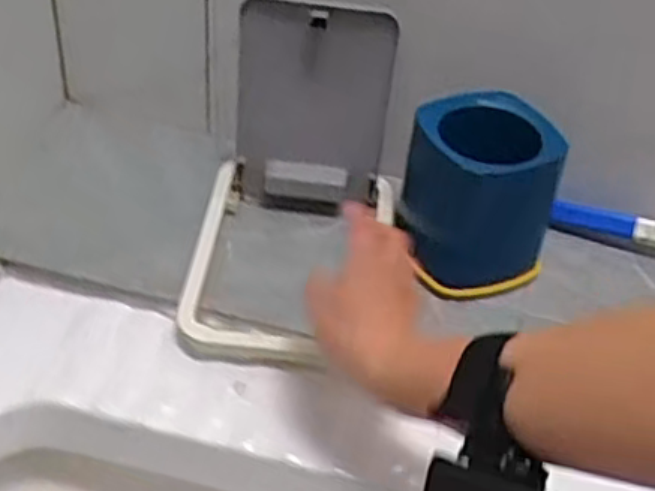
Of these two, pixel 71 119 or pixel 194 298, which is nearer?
pixel 194 298

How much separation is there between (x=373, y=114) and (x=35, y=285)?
1.011 feet

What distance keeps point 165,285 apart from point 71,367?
0.094 metres

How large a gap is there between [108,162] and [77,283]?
0.146 metres

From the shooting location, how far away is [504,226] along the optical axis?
76.0 centimetres

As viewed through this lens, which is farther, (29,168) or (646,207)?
(646,207)

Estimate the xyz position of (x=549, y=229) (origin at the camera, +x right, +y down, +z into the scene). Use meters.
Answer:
(0.194, -0.014, 0.757)

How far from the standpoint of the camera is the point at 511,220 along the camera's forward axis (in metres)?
0.755

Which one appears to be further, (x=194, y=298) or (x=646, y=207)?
(x=646, y=207)

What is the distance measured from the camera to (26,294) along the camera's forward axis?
691 millimetres

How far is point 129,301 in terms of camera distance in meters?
0.681

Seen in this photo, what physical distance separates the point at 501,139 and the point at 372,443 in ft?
0.879

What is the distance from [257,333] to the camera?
2.115 ft

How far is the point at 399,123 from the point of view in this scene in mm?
733

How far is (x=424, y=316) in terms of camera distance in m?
0.692

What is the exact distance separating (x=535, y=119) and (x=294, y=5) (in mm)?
207

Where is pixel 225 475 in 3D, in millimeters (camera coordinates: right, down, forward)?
(-71, 160, 604)

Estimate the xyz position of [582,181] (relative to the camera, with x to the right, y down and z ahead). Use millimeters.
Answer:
(234, -59, 796)

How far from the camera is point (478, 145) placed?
71.8cm

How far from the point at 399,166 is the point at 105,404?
32.1 cm

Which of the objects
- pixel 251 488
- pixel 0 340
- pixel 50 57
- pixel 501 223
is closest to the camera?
pixel 251 488

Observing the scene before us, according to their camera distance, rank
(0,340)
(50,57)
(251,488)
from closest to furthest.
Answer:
(251,488), (0,340), (50,57)

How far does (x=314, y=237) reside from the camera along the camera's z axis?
0.741 m
